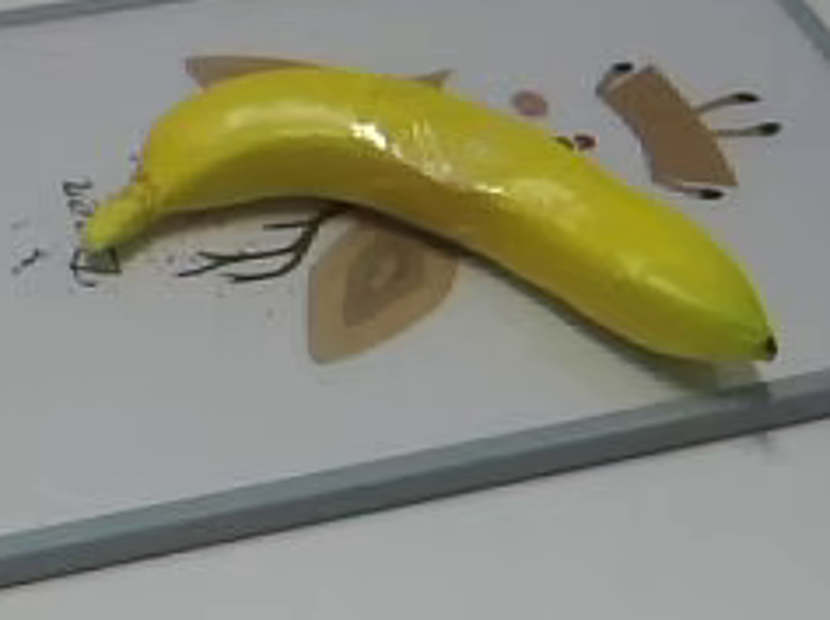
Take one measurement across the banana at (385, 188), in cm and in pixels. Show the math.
Physical size ~ 15.5 cm
Opposite edges: (145, 145), (723, 250)
Size in the image = sqrt((723 - 145)**2 + (250 - 145)**2) = 587 px
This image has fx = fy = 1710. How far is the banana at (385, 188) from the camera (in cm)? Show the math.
Depth = focal length * physical size / size in the image = 1710 * 15.5 / 587 = 45.2 cm
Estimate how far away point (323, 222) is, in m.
0.477
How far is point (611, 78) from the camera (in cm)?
51.9
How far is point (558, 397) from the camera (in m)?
0.436
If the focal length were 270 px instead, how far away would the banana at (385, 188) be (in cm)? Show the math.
Depth = focal length * physical size / size in the image = 270 * 15.5 / 587 = 7.1 cm
